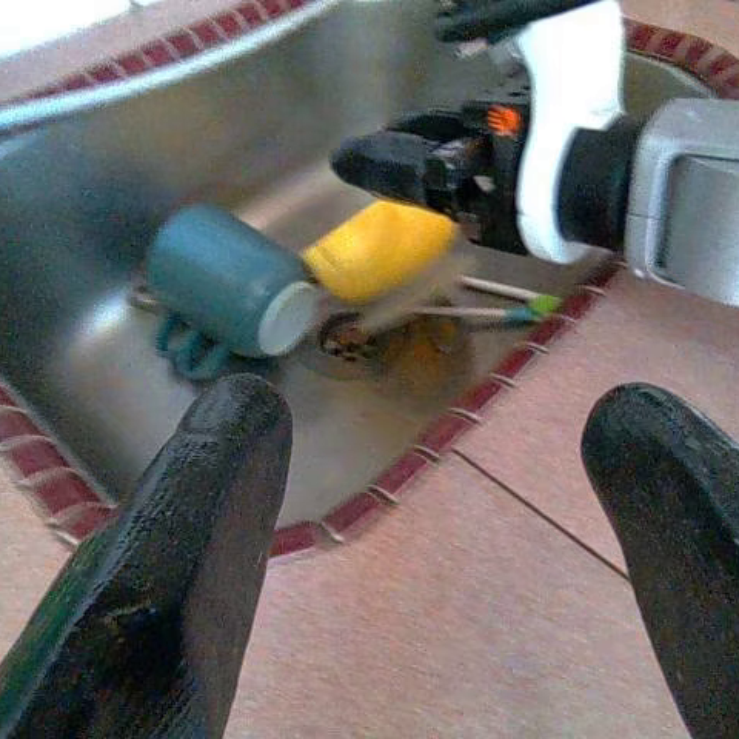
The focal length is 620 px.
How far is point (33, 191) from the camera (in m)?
0.35
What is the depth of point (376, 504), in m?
0.18
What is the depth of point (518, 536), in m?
0.17
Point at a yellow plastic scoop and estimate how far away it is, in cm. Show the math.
Position in the image: (387, 242)
Opposite edges: (358, 212), (405, 280)
Span in pixels = sqrt((405 - 358)^2 + (280 - 212)^2) = 83 px
Physical span ≈ 5.2 cm
Distance = focal length * physical span / span in pixels = 620 * 5.2 / 83 = 38.8 cm
